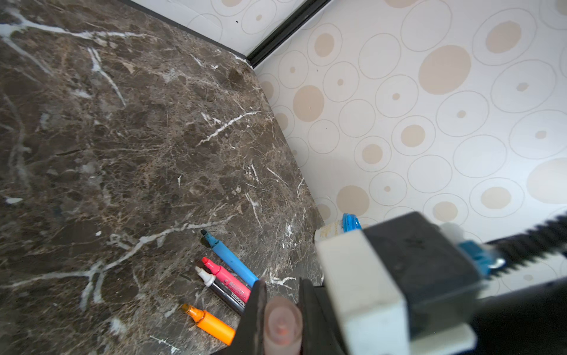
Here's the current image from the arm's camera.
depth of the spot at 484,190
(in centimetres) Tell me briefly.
About 52.0 centimetres.
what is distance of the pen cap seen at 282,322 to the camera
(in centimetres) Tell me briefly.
Maybe 6.7 centimetres.
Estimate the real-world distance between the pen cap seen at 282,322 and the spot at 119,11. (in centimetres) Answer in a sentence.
I'd say 42.0 centimetres.
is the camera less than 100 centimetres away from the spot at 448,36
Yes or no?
Yes
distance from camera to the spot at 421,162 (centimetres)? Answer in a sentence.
The depth is 56.2 centimetres.
